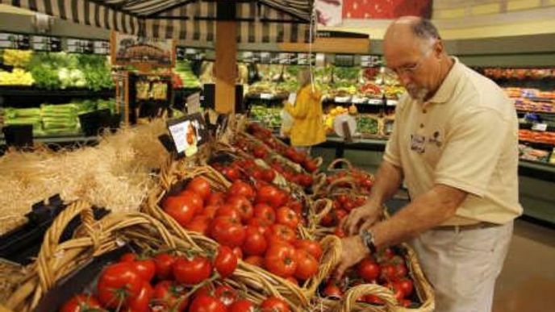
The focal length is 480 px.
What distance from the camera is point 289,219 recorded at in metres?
2.04

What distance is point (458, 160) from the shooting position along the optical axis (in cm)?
190

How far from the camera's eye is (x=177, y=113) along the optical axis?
4.77m

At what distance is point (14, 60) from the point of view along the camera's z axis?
6.10 meters

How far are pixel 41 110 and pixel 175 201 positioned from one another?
17.3ft

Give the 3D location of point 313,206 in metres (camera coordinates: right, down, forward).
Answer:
(0.20, 0.28, 2.60)

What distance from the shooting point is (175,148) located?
6.40 ft

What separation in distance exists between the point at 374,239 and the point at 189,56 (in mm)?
7084

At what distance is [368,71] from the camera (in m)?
8.45

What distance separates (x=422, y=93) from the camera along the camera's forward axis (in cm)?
210

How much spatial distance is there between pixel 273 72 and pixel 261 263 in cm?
723

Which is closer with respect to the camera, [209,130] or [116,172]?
[116,172]

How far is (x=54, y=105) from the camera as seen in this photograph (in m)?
6.42

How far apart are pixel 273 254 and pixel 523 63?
6239 millimetres

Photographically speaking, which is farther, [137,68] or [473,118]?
[137,68]

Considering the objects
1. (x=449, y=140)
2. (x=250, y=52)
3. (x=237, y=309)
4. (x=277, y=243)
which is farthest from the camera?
(x=250, y=52)

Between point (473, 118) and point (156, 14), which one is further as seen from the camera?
point (156, 14)

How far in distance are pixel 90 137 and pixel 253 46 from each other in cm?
441

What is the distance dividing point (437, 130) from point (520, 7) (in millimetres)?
5970

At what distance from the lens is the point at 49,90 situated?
623 cm

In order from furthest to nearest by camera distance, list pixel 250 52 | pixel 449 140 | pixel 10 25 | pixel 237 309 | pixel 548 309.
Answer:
pixel 250 52, pixel 10 25, pixel 548 309, pixel 449 140, pixel 237 309

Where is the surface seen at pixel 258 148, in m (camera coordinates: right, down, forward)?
(-0.14, -0.05, 3.45)

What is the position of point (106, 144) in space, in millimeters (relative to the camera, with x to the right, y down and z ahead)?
(-927, -61, 2586)
